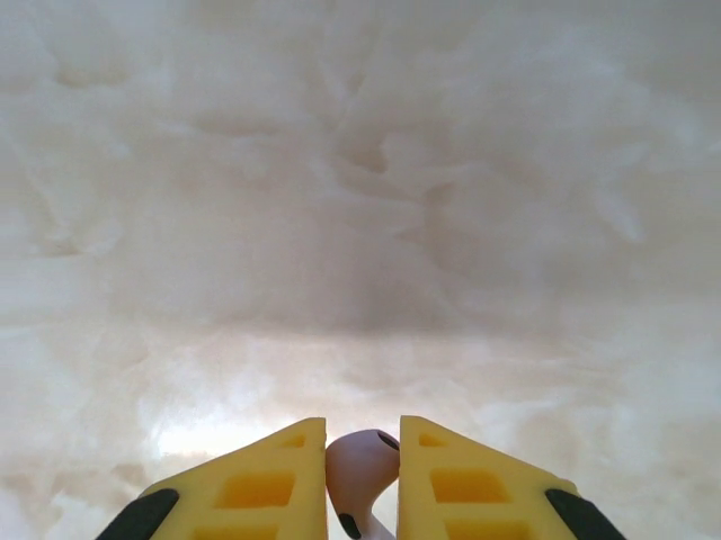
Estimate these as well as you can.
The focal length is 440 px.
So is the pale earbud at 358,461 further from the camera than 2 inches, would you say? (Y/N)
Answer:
Y
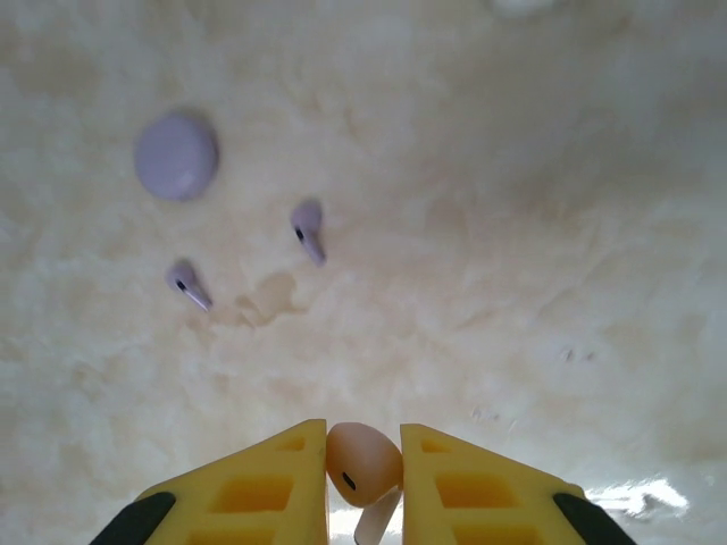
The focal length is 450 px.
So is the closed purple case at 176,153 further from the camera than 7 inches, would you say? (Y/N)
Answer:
Y
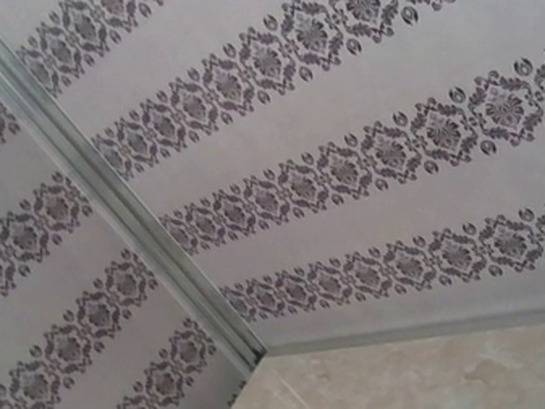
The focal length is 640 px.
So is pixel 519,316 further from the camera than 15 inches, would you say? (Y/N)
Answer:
Y
